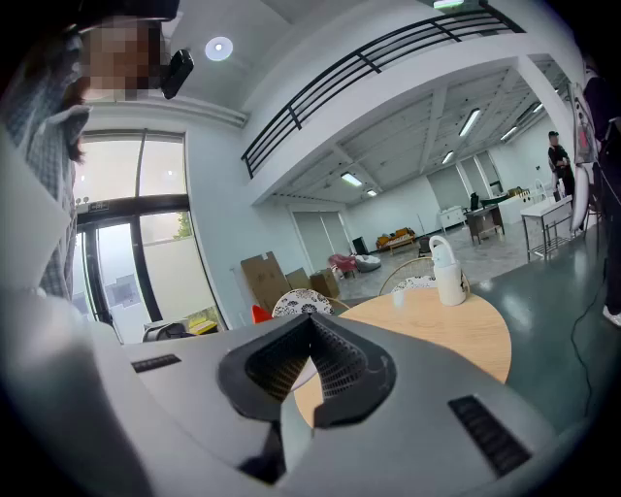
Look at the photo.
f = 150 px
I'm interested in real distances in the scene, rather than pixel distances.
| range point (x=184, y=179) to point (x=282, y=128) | 2.07 m |
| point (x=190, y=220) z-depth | 2.11 m |
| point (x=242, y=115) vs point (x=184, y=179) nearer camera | point (x=184, y=179) |
